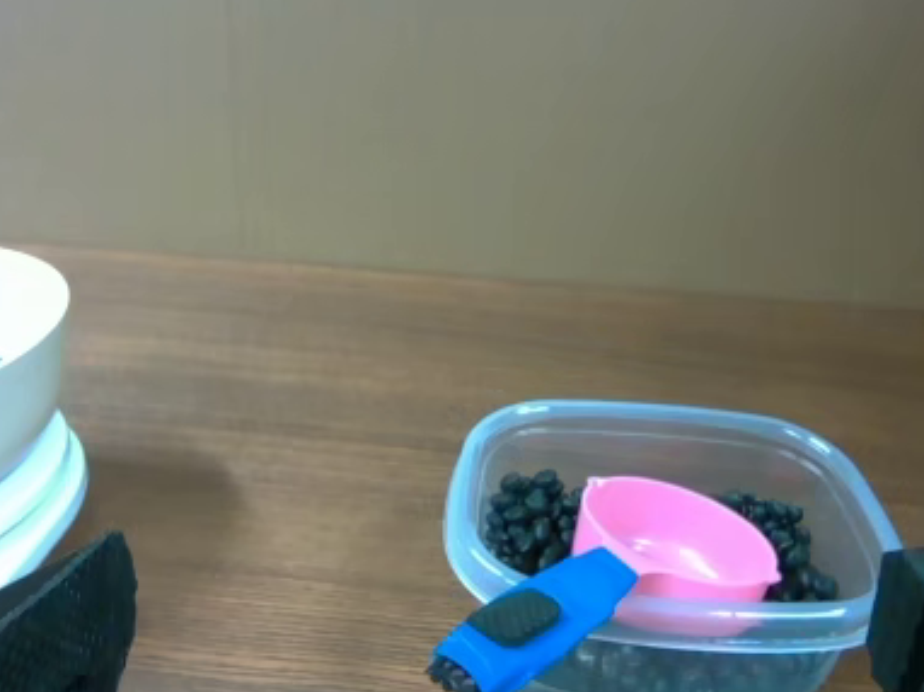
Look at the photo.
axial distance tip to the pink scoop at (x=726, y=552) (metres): 0.164
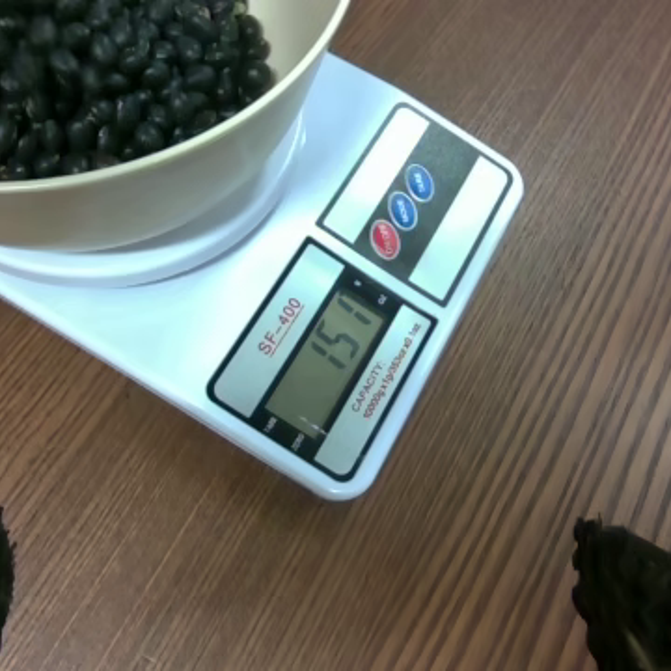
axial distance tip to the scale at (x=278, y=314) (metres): 0.120
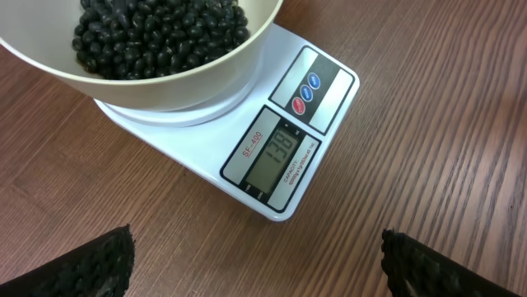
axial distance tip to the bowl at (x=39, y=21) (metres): 0.116
